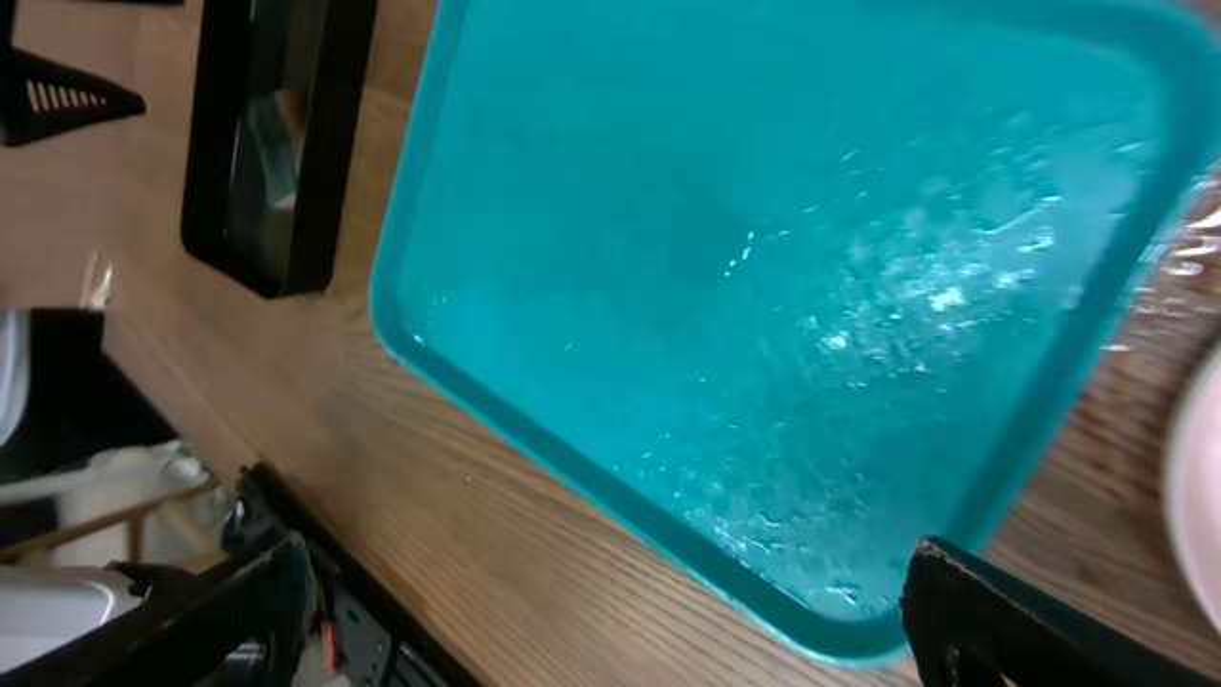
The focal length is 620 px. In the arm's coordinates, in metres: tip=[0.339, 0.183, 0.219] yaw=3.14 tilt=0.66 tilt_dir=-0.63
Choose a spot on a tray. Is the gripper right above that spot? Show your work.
Tray: at (777, 220)
Where the gripper would land: (868, 393)
Error right in the image ≈ -0.044 m
Error up in the image ≈ 0.082 m
Image right, in the arm's axes = (cos(yaw), sin(yaw)) = (cos(3.14), sin(3.14)) = (-1.000, 0.002)
Image up, in the arm's axes = (-sin(yaw), cos(yaw)) = (-0.002, -1.000)
Move = error right * image right + error up * image up = -0.044 * (-1.000, 0.002) + 0.082 * (-0.002, -1.000) = (0.044, -0.082) m
Goal = tip + move = (0.339, 0.183) + (0.044, -0.082) = (0.383, 0.101) m
Distance to move = sqrt(0.044^2 + (-0.082)^2) = 0.093 m
Lined up (within 0.02 m)? 0.093 >= 0.02, so no
